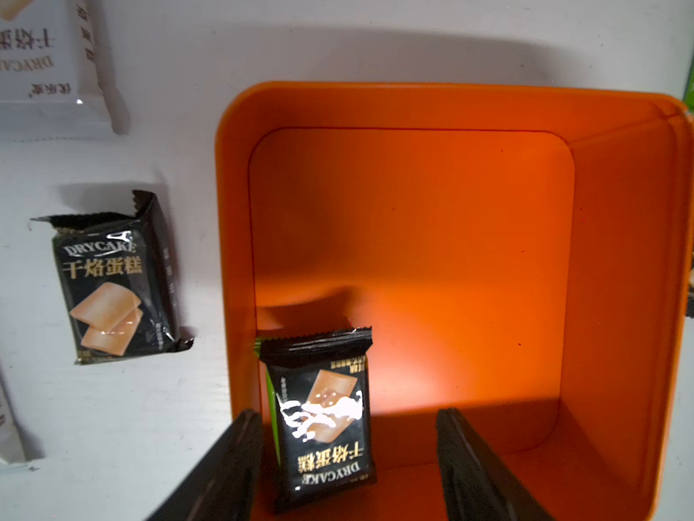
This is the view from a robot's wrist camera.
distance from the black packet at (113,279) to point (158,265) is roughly 2.0 centimeters
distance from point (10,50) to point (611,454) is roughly 32.6 centimeters
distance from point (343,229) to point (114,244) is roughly 10.4 centimeters
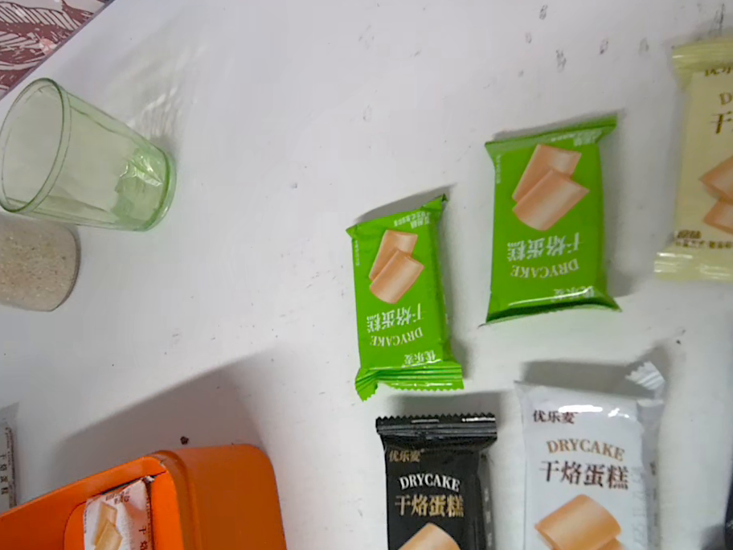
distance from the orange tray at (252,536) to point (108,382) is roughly 17.2 centimeters
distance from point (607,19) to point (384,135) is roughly 11.2 centimeters
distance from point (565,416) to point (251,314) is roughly 18.1 centimeters
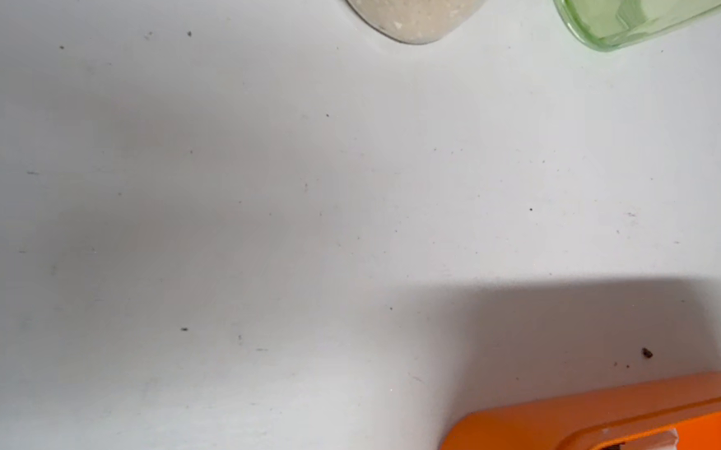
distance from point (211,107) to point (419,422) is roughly 12.1 centimeters
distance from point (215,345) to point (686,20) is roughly 22.0 centimeters
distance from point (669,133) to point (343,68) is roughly 18.0 centimeters
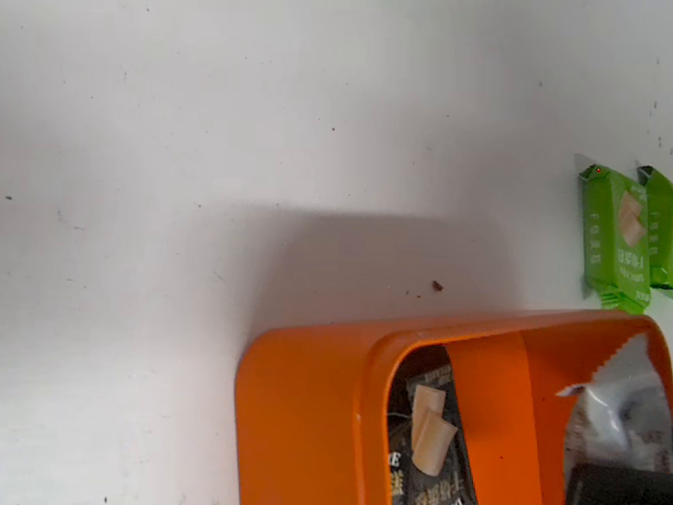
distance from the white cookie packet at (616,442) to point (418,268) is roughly 9.3 centimeters
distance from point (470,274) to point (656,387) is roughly 9.4 centimeters
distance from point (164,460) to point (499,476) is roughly 18.3 centimeters
